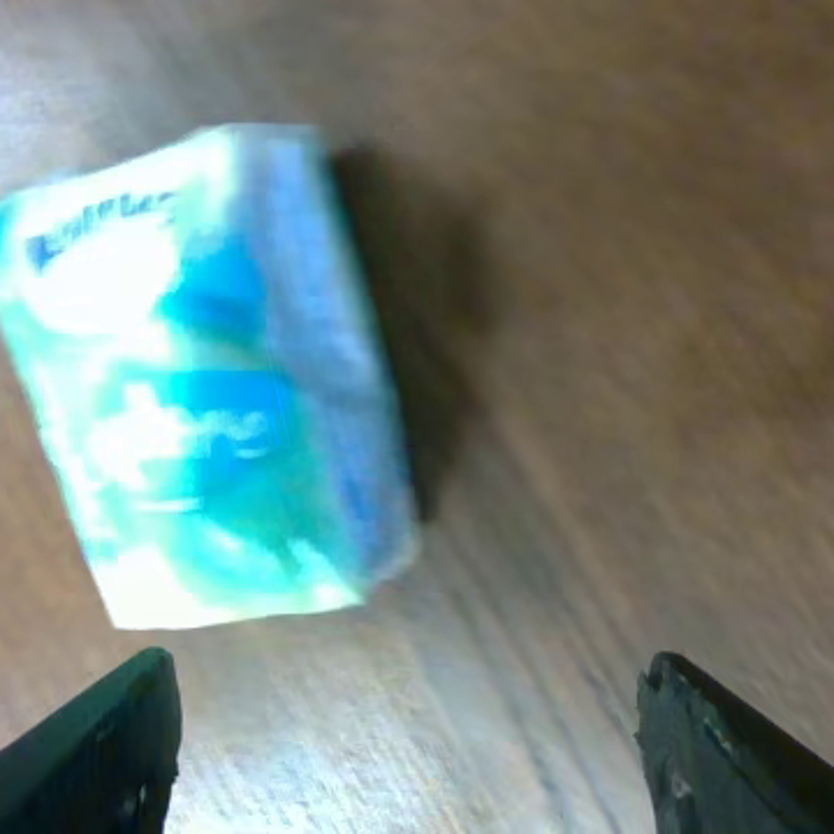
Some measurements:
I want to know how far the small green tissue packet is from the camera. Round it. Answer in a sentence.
In this image, the depth of the small green tissue packet is roughly 11 cm.
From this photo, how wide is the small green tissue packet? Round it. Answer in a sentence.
The real width of the small green tissue packet is roughly 6 cm.
